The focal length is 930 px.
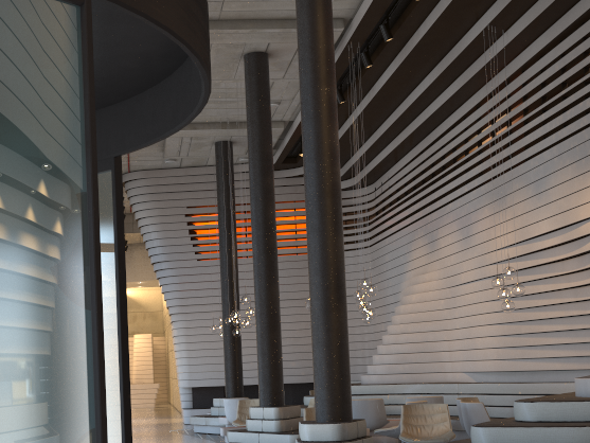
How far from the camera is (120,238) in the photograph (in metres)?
4.97

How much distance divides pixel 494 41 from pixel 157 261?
11.4 metres

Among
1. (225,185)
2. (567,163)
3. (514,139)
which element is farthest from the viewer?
(225,185)

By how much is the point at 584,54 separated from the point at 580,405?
5.46m

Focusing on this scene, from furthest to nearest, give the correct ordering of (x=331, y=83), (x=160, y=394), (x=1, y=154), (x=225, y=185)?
(x=160, y=394) > (x=225, y=185) > (x=331, y=83) > (x=1, y=154)

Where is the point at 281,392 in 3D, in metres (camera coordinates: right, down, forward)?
(-0.20, 2.51, 13.61)

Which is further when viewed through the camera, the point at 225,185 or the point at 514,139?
the point at 225,185

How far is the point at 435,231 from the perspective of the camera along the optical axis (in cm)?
1691

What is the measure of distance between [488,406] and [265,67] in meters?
6.19

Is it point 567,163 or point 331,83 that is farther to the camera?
point 567,163

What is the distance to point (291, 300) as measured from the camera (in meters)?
22.1

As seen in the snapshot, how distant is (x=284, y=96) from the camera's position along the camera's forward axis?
56.5 feet

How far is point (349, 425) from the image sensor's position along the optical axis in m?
9.13

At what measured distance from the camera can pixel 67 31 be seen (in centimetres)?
280

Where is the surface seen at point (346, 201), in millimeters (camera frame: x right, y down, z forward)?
(1207, -442, 22463)

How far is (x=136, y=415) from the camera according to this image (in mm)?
27665

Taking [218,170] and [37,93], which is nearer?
[37,93]

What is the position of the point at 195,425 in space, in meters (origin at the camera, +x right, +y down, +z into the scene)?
(-2.05, 4.21, 18.95)

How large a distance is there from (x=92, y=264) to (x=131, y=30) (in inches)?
62.6

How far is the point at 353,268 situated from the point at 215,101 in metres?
6.35

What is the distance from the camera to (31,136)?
2.64 m

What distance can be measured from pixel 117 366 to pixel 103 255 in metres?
0.61

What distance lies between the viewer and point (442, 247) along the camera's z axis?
1658cm
